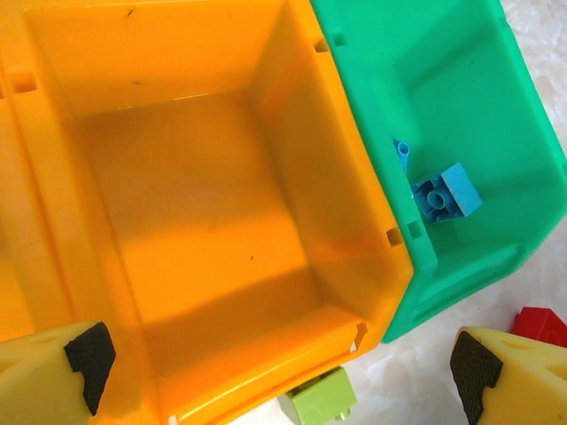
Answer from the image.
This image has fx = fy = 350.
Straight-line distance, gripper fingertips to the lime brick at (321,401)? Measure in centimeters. Roughly 9.8 centimetres.
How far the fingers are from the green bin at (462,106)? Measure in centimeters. Approximately 20.5 centimetres.
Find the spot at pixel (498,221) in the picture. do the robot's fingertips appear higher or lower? In the picture, the robot's fingertips appear lower than the spot at pixel (498,221).
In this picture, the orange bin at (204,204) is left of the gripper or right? Left, judging by the image.
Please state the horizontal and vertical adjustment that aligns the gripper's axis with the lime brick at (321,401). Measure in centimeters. Move the gripper 2.0 centimetres right and 8.5 centimetres down.
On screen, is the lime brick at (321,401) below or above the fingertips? The lime brick at (321,401) appears below the fingertips in the photo.
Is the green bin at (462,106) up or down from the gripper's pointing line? For pointing at the green bin at (462,106), the required vertical shift in the gripper's frame is up.
